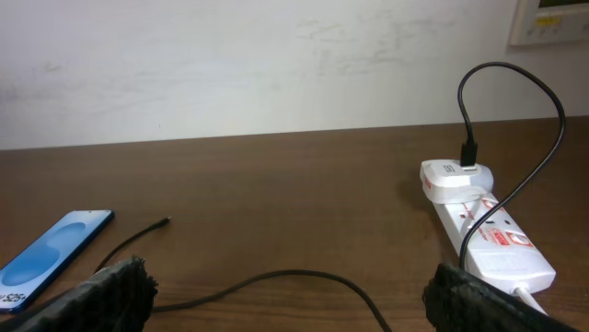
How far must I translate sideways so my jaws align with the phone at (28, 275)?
29.9 cm left.
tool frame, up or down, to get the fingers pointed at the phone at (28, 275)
Down.
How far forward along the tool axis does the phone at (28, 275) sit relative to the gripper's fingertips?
17.9 cm.
